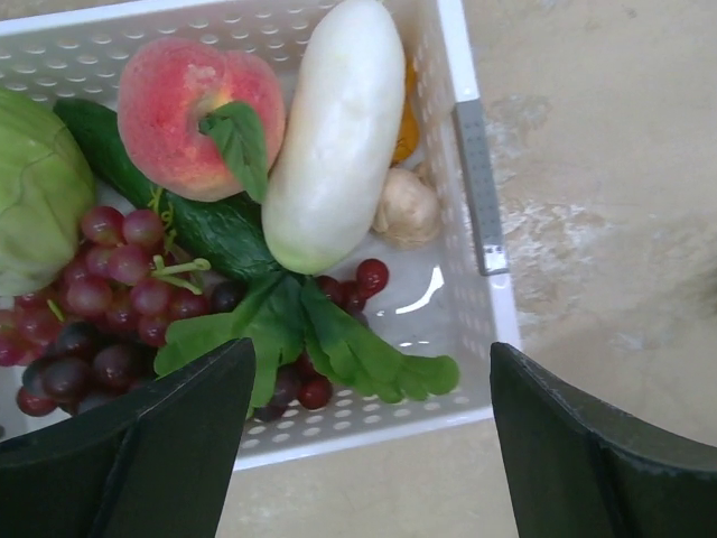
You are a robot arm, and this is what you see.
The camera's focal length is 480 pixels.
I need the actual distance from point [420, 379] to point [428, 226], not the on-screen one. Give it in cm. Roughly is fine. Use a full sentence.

A string stretched from point [420, 379] to point [428, 226] would measure 8 cm.

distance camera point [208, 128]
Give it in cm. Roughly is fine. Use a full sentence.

Point [208, 128] sits 21 cm from the camera.

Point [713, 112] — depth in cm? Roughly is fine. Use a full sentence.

The range from the camera to point [713, 112] is 29 cm.

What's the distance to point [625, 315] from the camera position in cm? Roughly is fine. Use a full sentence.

The distance between the camera and point [625, 315] comes out to 30 cm.

